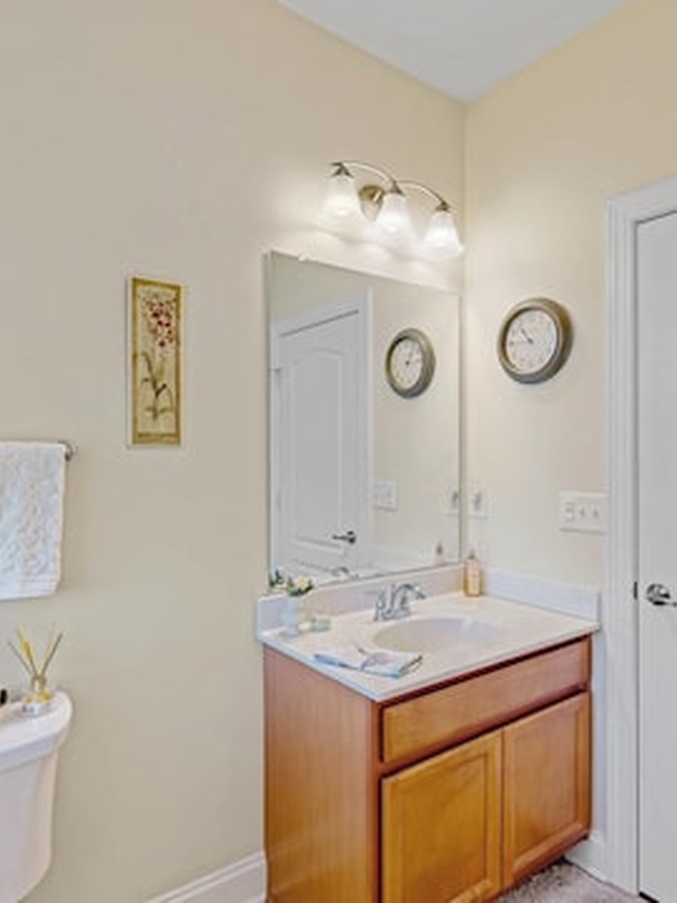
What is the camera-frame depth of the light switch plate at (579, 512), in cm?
202.7
